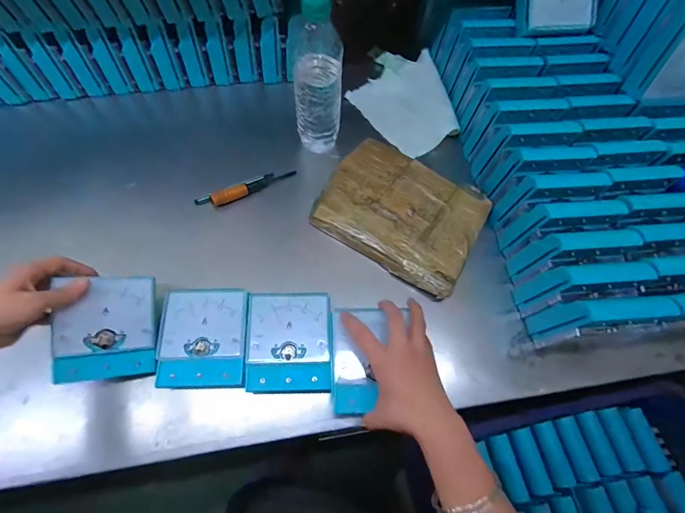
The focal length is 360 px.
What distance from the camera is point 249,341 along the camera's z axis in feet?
1.369

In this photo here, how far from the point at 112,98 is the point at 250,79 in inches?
9.47

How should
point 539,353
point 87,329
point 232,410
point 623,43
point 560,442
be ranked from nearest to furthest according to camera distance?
1. point 87,329
2. point 539,353
3. point 623,43
4. point 560,442
5. point 232,410

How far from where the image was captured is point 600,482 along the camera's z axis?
0.594 m

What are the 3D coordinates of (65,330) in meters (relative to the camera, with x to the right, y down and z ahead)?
(-0.295, 0.079, 0.370)

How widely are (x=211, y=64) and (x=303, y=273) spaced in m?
0.507

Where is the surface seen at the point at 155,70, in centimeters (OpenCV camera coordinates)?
(-30.9, -30.7, 58.8)

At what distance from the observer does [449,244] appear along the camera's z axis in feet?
1.686

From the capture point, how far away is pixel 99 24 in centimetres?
50.9

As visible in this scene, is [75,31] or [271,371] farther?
[75,31]

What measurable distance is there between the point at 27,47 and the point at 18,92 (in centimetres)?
9.6

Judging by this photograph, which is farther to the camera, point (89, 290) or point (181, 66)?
point (181, 66)

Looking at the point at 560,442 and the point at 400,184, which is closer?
the point at 400,184

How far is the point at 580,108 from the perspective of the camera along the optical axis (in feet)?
1.673

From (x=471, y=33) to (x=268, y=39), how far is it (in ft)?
1.032

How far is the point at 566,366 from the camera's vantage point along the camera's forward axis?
471 mm

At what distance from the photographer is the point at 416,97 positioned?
0.656 m

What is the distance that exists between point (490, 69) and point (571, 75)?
123 millimetres

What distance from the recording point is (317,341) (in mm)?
425

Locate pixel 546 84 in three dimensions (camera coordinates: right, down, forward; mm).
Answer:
(291, -246, 530)

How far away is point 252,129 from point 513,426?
0.806 m

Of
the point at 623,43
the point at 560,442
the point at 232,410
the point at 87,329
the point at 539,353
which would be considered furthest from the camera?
the point at 232,410

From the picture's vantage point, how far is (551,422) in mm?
628
